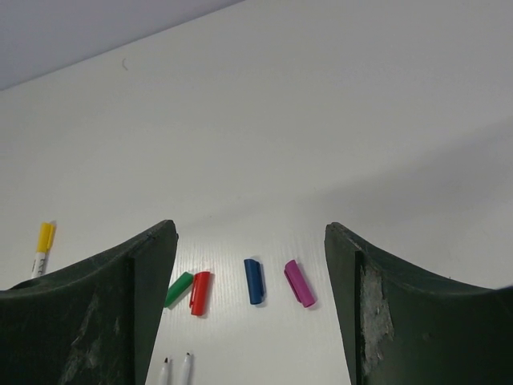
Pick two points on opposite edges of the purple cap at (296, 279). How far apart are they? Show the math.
True size ≈ 4.1 cm
Edges: (287, 262), (309, 305)
Size in pixels = √((309 - 287)² + (305 - 262)²) = 48 px
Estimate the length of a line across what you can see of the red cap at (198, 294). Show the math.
True size ≈ 4.0 cm
Edges: (195, 315), (203, 272)
Size in pixels = √((203 - 195)² + (315 - 272)²) = 44 px
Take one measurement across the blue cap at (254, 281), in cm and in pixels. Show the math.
True size ≈ 4.0 cm
Edges: (251, 259), (258, 303)
Size in pixels = √((258 - 251)² + (303 - 259)²) = 45 px
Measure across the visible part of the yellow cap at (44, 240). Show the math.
True size ≈ 3.8 cm
Edges: (43, 252), (48, 223)
Size in pixels = √((48 - 43)² + (252 - 223)²) = 29 px
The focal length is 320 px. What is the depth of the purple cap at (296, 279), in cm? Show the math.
Depth = focal length · true size / size in pixels = 320 · 4.1 / 48 = 27.3 cm
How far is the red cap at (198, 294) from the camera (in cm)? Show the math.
Depth = focal length · true size / size in pixels = 320 · 4.0 / 44 = 29.1 cm
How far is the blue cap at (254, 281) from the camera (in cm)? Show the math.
Depth = focal length · true size / size in pixels = 320 · 4.0 / 45 = 28.4 cm
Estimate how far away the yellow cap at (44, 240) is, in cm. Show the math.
Depth = focal length · true size / size in pixels = 320 · 3.8 / 29 = 41.9 cm
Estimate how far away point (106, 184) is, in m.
0.418
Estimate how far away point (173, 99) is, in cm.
45.8
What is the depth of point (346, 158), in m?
0.330
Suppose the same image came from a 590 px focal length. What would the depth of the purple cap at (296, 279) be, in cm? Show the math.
Depth = focal length · true size / size in pixels = 590 · 4.1 / 48 = 50.4 cm
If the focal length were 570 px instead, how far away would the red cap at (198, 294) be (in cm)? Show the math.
Depth = focal length · true size / size in pixels = 570 · 4.0 / 44 = 51.8 cm
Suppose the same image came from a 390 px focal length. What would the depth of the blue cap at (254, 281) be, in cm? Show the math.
Depth = focal length · true size / size in pixels = 390 · 4.0 / 45 = 34.7 cm
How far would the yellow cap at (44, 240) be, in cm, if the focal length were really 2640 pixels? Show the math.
Depth = focal length · true size / size in pixels = 2640 · 3.8 / 29 = 345.9 cm
